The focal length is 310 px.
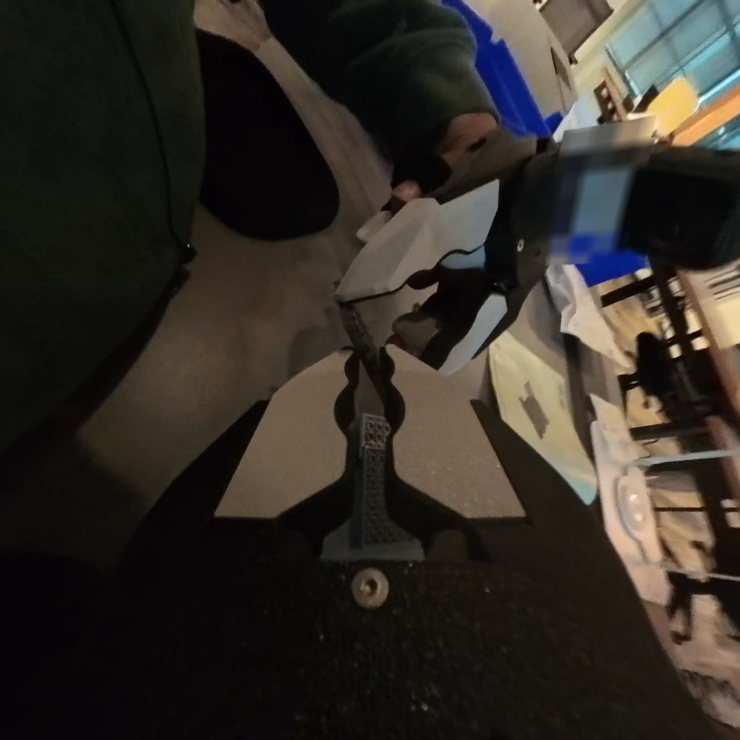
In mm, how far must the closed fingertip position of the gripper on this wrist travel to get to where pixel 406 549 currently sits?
168

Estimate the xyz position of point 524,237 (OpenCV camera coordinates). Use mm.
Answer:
(84, -72, 169)

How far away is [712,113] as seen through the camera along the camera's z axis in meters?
3.037

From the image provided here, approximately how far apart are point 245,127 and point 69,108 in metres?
0.169

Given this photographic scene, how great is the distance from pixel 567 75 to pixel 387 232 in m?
1.651

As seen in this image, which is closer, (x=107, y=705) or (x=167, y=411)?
(x=107, y=705)

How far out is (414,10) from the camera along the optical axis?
0.198m

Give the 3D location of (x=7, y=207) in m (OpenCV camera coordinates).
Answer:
(-0.120, -0.054, 0.103)

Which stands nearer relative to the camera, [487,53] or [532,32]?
[487,53]

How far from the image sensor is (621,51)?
14.716 feet

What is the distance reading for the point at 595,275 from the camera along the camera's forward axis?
64.6 centimetres

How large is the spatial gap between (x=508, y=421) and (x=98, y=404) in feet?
1.074

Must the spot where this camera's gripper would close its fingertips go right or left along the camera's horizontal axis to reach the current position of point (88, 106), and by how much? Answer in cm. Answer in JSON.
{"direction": "left", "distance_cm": 10.2}

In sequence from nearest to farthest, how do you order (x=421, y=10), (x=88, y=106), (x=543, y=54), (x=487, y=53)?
(x=88, y=106), (x=421, y=10), (x=487, y=53), (x=543, y=54)

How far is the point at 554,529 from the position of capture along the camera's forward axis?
0.201ft

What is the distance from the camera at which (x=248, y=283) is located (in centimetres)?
22.7

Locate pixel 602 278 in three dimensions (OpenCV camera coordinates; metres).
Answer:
(0.490, -0.192, 0.655)

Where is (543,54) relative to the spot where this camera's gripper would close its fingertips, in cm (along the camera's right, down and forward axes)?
(57.7, -104.3, 88.9)

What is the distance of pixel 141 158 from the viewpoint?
13.6 cm

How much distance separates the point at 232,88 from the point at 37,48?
20.2 cm

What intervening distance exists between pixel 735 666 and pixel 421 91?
392.3cm

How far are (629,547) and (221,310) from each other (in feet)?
1.866

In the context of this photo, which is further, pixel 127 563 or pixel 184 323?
pixel 184 323

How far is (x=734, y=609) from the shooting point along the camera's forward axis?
48.52 inches

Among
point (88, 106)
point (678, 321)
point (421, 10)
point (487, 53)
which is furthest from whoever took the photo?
point (678, 321)

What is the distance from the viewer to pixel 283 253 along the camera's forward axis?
25.3 cm

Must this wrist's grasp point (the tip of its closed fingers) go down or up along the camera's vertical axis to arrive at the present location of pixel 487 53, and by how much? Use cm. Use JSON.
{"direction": "up", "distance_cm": 49.8}
